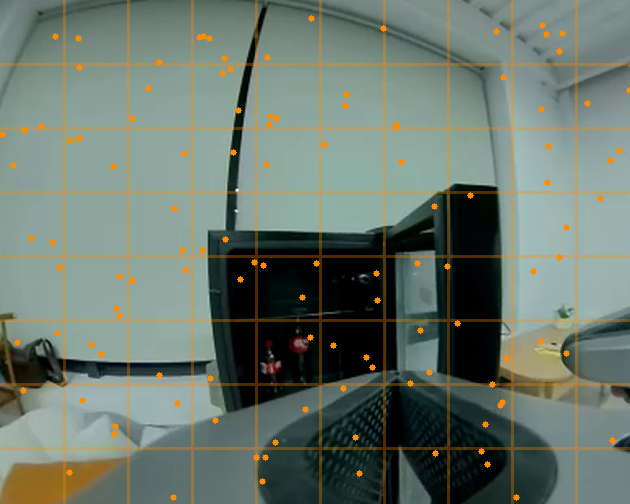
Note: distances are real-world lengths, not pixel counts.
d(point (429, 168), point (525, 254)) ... 0.91 m
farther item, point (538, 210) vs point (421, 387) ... point (538, 210)
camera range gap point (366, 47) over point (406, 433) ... 1.20 m
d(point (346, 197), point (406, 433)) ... 1.26 m
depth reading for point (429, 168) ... 1.35 m
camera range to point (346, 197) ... 1.28 m
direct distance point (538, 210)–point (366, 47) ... 1.68 m
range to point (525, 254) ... 1.26 m
